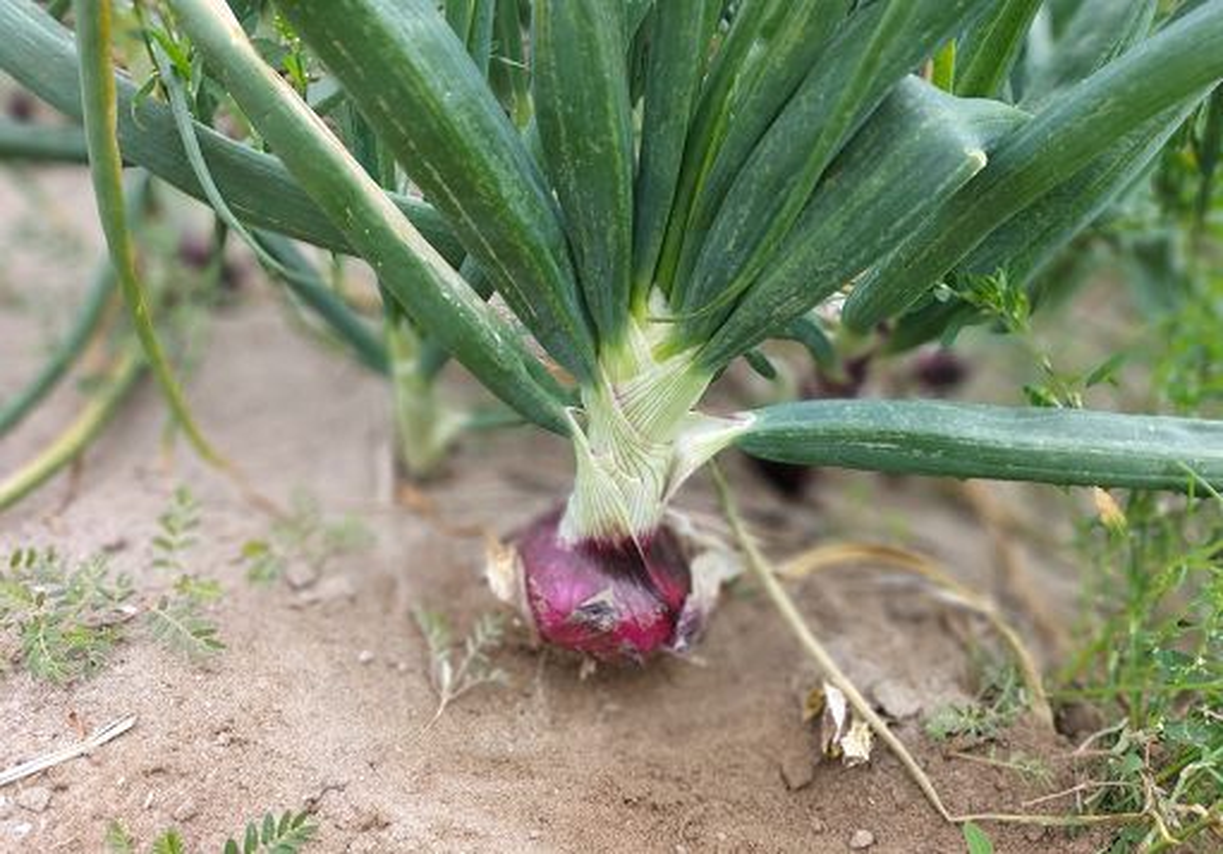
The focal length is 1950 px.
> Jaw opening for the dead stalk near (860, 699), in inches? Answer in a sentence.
It's about 0.2in across.
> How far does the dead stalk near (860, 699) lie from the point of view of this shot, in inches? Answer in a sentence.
That's 28.9in.
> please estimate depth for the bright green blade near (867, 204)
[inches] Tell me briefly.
Around 25.4in.
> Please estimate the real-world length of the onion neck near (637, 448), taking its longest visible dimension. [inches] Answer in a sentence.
It comes to about 3.0in.
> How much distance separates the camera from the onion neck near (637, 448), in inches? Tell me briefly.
Roughly 27.8in from the viewpoint.
